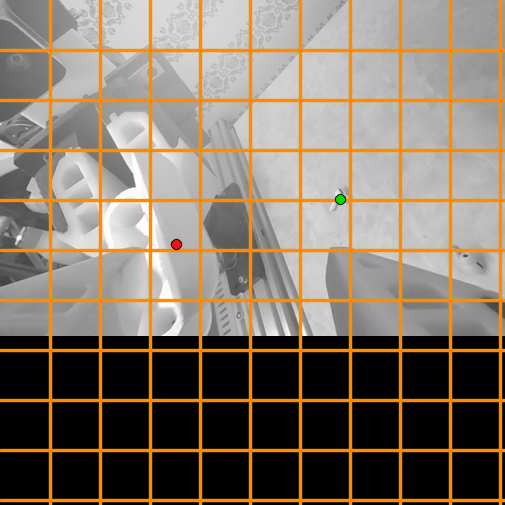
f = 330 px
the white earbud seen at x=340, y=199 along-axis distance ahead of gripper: 11.5 inches.
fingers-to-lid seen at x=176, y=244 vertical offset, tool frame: Up by 0.3 inches.
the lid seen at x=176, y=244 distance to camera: 3.6 inches.
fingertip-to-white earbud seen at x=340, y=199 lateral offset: Right by 5.5 inches.
